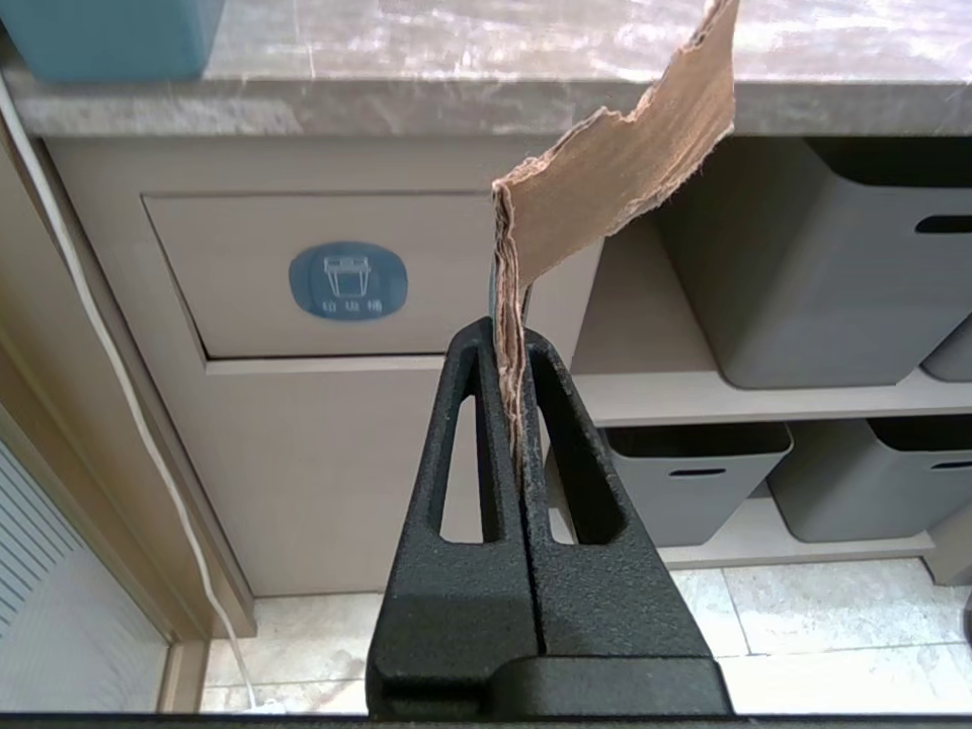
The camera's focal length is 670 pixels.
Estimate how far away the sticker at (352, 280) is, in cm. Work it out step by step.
Physical size ≈ 9.9 cm
Opposite edges: (290, 280), (407, 280)
Apparent size = 407 - 290 = 117 px
Depth = focal length * physical size / apparent size = 670 * 9.9 / 117 = 56.7 cm
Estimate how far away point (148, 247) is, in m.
0.506
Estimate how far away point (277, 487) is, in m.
0.797
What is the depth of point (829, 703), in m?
0.975
